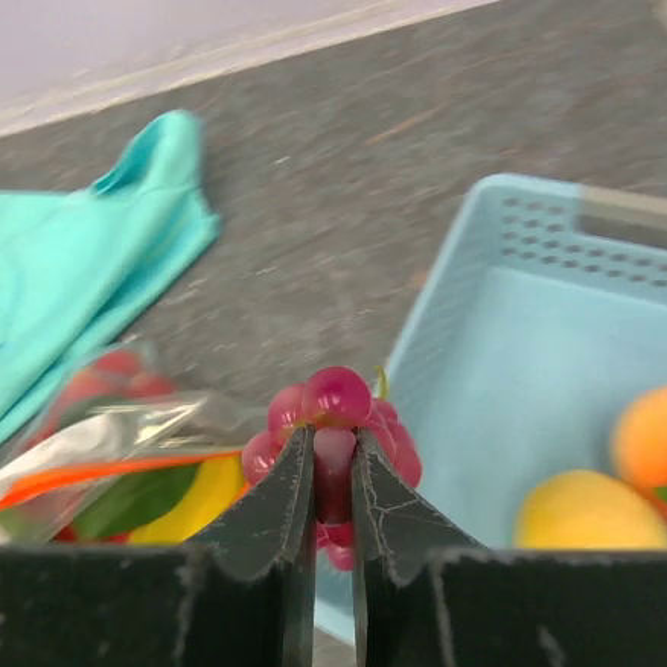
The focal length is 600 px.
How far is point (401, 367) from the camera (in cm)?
33.9
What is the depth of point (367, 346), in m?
0.446
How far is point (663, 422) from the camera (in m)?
0.311
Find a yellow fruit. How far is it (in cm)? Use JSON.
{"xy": [579, 510], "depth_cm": 30.3}
